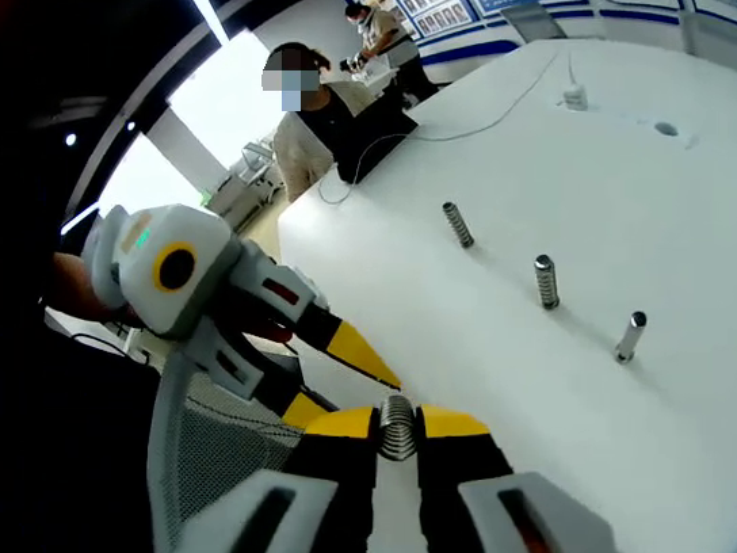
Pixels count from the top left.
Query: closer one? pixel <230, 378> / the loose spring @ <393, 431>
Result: loose spring @ <393, 431>
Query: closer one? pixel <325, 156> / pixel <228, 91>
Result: pixel <325, 156>
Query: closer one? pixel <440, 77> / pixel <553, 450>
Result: pixel <553, 450>
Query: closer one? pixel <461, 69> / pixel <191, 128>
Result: pixel <461, 69>
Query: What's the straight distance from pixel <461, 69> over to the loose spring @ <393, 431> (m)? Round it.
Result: 3.6
